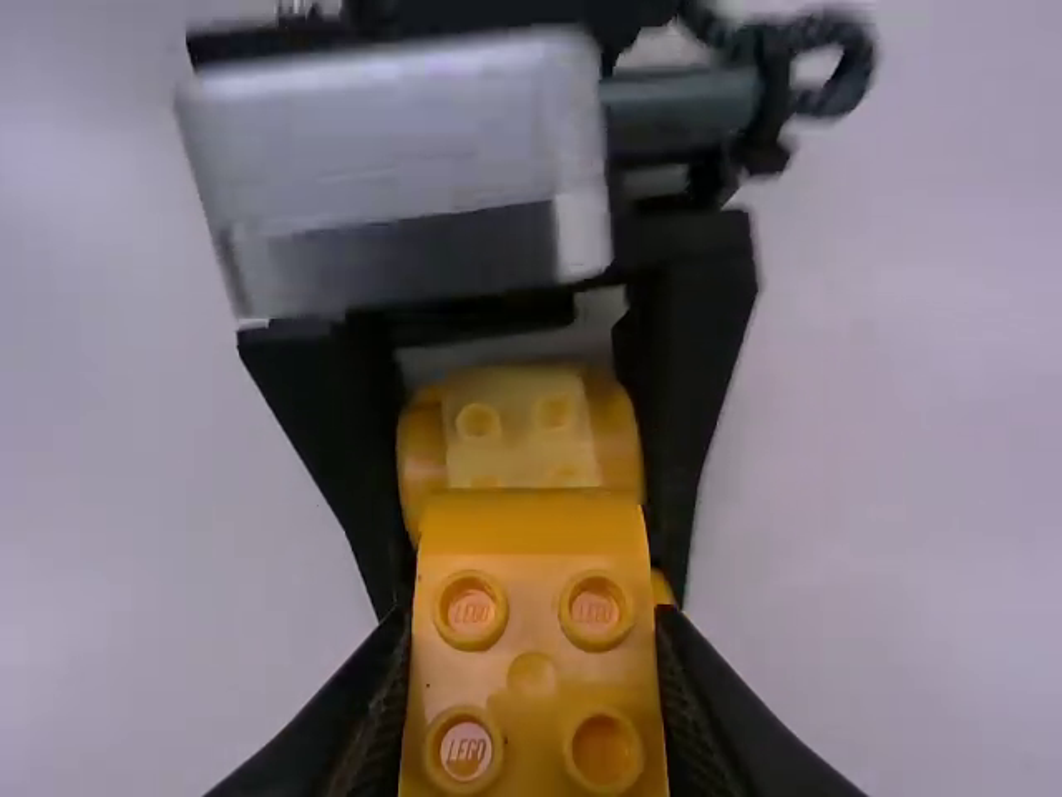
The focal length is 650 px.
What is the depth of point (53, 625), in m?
0.17
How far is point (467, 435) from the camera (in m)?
0.12
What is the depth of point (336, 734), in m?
0.06
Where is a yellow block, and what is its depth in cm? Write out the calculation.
Pixel: (533, 671)
Edge pixels: (414, 643), (652, 643)
Size in pixels = 652 - 414 = 238 px
Physical size: about 3.2 cm
Depth = focal length * physical size / size in pixels = 650 * 3.2 / 238 = 8.7 cm
